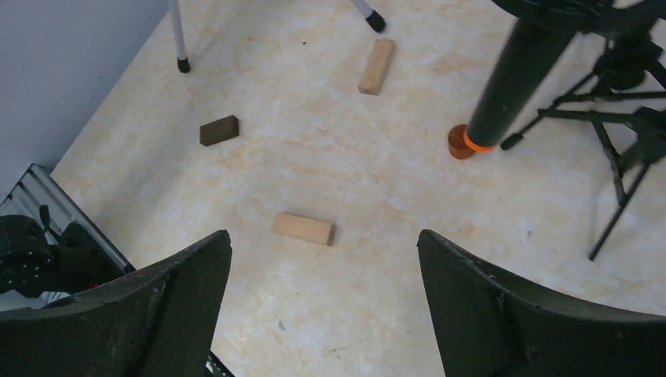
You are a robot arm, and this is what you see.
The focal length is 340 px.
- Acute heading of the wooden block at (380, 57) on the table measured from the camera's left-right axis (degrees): 69
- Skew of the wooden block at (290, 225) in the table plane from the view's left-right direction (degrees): 17
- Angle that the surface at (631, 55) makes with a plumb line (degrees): 39
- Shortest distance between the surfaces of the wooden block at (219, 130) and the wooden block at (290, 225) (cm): 15
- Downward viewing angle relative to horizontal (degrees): 63
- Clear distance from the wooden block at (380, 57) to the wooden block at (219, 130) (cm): 19
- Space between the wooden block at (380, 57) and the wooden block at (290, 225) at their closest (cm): 18
